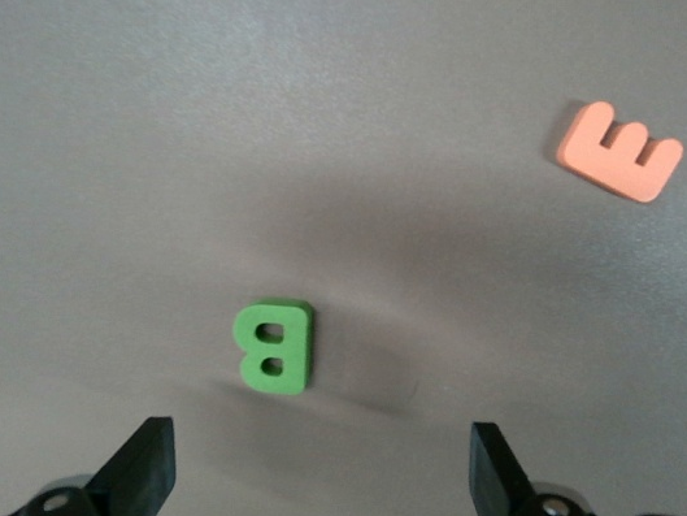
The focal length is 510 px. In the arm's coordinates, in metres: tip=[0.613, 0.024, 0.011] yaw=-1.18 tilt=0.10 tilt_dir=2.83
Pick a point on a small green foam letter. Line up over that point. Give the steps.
Small green foam letter: pixel (270, 328)
Going straight down, the gripper lands at: (328, 422)
Gap right in the picture: about -0.018 m
Gap up in the picture: about 0.037 m
Picture right, in the arm's axes = (cos(yaw), sin(yaw)) = (cos(-1.18), sin(-1.18)) = (0.381, -0.925)
Picture up, in the arm's axes = (-sin(yaw), cos(yaw)) = (0.925, 0.381)
Move = gap right * picture right + gap up * picture up = -0.018 * (0.381, -0.925) + 0.037 * (0.925, 0.381) = (0.027, 0.031) m
Goal = tip + move = (0.613, 0.024) + (0.027, 0.031) = (0.640, 0.055) m
Distance to move = sqrt(0.027^2 + 0.031^2) = 0.041 m
Lined up already (within 0.02 m)? 0.041 >= 0.02, so no
